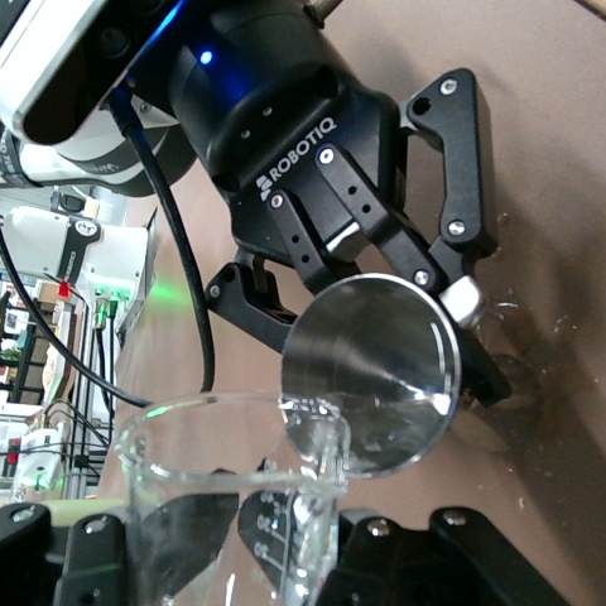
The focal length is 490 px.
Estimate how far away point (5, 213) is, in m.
0.83
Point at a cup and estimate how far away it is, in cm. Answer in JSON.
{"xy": [274, 457], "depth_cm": 14.3}
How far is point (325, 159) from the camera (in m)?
0.18
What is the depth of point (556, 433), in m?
0.20
